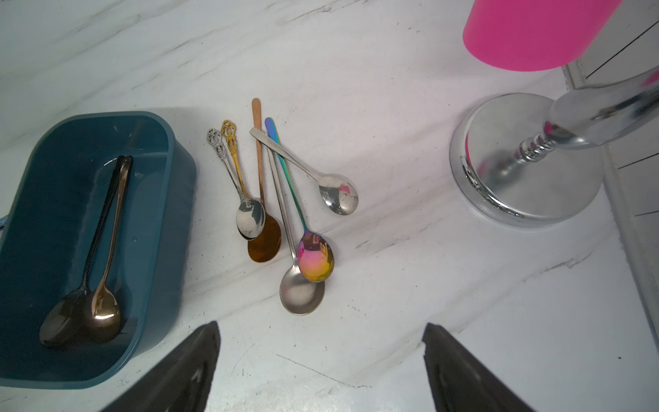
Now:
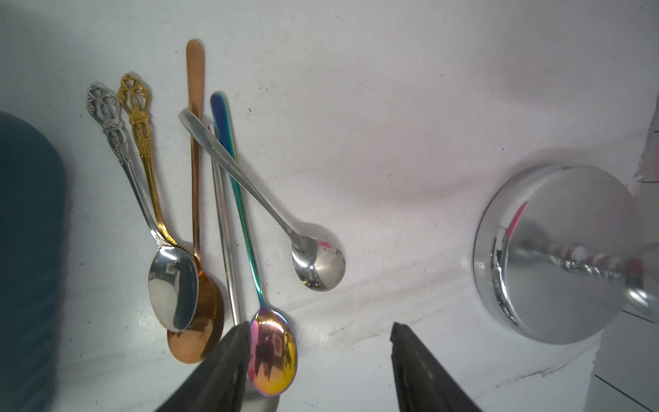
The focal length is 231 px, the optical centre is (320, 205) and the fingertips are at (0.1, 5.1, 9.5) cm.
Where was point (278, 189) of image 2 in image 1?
[306, 158]
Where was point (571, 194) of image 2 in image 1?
[502, 110]
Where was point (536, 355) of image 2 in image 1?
[552, 247]
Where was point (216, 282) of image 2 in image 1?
[275, 219]
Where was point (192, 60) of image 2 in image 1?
[254, 107]
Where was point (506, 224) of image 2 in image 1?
[464, 141]
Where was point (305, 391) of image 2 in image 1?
[346, 295]
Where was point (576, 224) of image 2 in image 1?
[515, 127]
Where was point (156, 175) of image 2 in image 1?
[239, 164]
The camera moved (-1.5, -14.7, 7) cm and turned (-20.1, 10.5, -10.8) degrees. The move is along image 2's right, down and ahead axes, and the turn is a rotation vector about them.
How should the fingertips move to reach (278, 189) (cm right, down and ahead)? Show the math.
Same point in image 1: (306, 158)
Lens distortion: small
Without the rotation = (306, 158) rotated by (20.1, -10.5, 10.8) degrees = (276, 54)
Disparity in y = 54 - 189 = -135 px
Pixels from centre = 54 - 205 = -151 px
Depth = (focal length · move down - pixels from centre · move ahead) / disparity = (231 · (-14.7) - (-151) · 7) / (-135) = (-3395.7 - (-1057)) / (-135) = -2338.7 / (-135) = 17.3 cm
Right of the camera = (x - centre x) · depth / focal length = (278 - 320) · 17.3 / 231 = -3.1 cm
Down from the camera = (y - centre y) · depth / focal length = (189 - 205) · 17.3 / 231 = -1.2 cm
From the fingertips = (right, down, depth) - fingertips = (-3.1, -1.2, 17.3) - (0.1, 5.1, 9.5) = (-3.2, -6.3, 7.8) cm
Is that point where the fingertips would close? no
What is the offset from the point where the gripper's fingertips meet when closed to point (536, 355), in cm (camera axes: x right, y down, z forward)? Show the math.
Same point in image 1: (552, 247)
Lens distortion: small
Without the rotation = (552, 247) rotated by (20.1, -10.5, 10.8) degrees = (472, 198)
Disparity in y = 198 - 355 = -157 px
Pixels from centre = 198 - 205 = -7 px
Depth = (focal length · move down - pixels from centre · move ahead) / disparity = (231 · (-14.7) - (-7) · 7) / (-157) = (-3395.7 - (-49)) / (-157) = -3346.7 / (-157) = 21.3 cm
Right of the camera ≈ 20.1 cm
Down from the camera ≈ 12.9 cm
From the fingertips = (right, down, depth) - fingertips = (20.1, 12.9, 21.3) - (0.1, 5.1, 9.5) = (20.0, 7.8, 11.8) cm
Is that point where the fingertips would close? no
